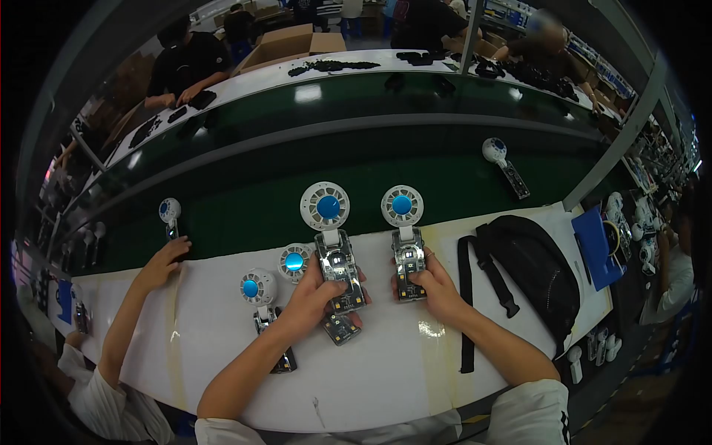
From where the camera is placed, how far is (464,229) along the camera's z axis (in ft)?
1.286

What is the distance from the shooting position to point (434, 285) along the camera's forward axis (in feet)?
0.928

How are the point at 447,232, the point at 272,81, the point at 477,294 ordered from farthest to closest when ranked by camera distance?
1. the point at 272,81
2. the point at 447,232
3. the point at 477,294

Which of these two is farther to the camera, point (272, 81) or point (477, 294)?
point (272, 81)

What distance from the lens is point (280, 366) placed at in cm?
28.5

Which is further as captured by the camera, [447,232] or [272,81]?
[272,81]

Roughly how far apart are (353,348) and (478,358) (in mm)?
210

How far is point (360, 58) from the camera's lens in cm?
79.9

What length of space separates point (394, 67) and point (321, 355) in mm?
981

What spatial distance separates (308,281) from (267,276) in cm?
9.8

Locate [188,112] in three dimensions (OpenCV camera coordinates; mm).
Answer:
(-777, -534, 704)

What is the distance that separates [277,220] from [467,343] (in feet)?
1.851

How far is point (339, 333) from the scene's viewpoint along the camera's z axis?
12.08 inches

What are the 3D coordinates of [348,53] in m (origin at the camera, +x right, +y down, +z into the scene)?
(-0.060, -0.847, 0.851)

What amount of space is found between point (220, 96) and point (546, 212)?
1246 millimetres

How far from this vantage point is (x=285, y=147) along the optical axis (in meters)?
0.636

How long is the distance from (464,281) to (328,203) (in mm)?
263

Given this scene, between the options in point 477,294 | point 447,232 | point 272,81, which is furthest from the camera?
point 272,81

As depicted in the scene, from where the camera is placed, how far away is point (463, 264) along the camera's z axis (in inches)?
14.61

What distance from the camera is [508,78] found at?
791 millimetres

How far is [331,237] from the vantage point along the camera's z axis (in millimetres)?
292

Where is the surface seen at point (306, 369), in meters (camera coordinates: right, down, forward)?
(-0.085, 0.216, 0.301)
